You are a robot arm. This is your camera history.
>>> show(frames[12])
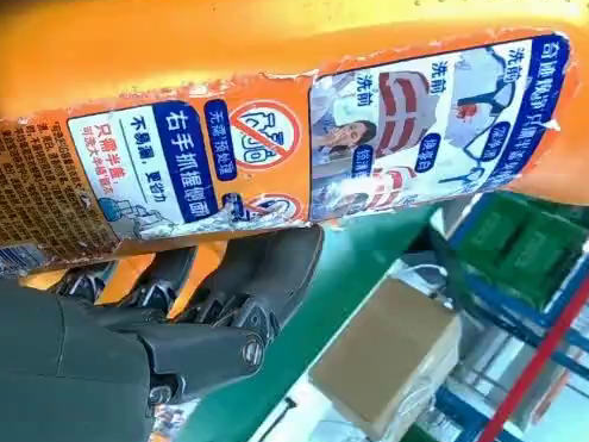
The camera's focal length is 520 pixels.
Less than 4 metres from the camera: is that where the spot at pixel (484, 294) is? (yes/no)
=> Yes.
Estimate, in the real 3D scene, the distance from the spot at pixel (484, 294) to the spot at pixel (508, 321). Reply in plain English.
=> About 0.18 metres, straight-line.
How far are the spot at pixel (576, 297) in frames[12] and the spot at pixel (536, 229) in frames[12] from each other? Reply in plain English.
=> Close to 0.37 metres.
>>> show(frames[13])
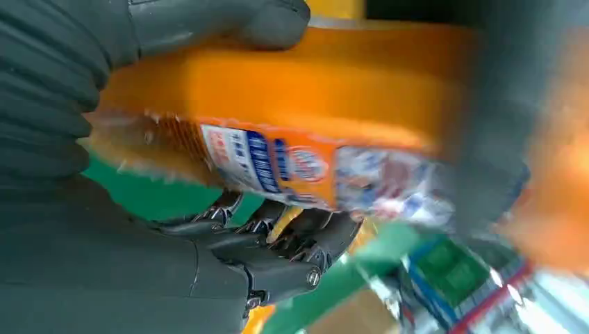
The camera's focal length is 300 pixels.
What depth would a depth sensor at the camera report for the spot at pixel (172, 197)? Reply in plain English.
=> Somewhere near 0.31 metres.
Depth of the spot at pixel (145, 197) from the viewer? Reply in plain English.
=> Close to 0.29 metres.
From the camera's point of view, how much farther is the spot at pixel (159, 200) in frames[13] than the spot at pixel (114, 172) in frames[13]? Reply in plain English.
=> The spot at pixel (159, 200) in frames[13] is 0.04 metres farther back.
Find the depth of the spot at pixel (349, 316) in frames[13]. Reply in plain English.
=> About 0.77 metres.
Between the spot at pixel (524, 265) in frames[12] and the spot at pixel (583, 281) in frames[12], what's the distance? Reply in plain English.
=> Straight line: 0.23 metres.
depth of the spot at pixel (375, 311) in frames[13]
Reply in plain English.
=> 0.77 metres.
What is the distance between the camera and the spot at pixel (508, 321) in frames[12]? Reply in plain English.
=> That's 2.52 metres.
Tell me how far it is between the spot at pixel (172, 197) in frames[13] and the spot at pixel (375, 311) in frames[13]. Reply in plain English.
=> Approximately 0.66 metres.
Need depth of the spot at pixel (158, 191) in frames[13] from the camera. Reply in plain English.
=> Close to 0.30 metres.
